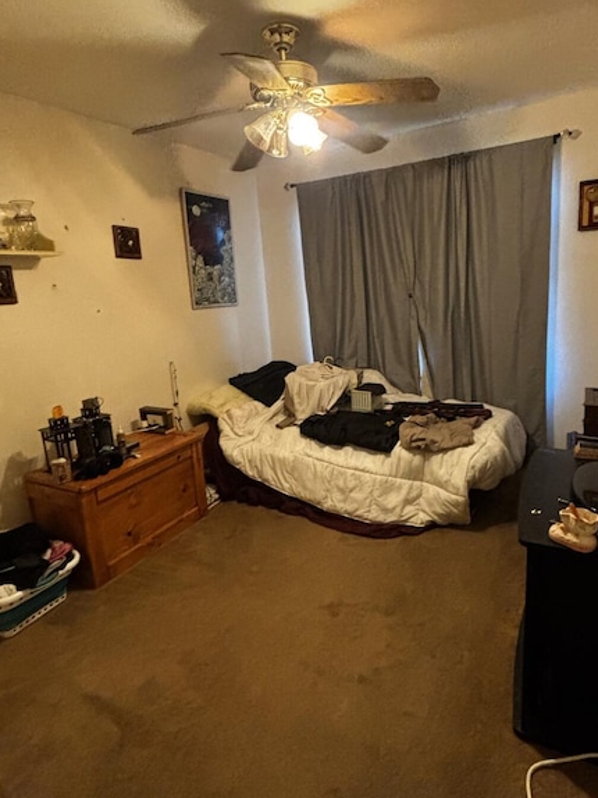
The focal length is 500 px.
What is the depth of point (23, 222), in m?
2.438
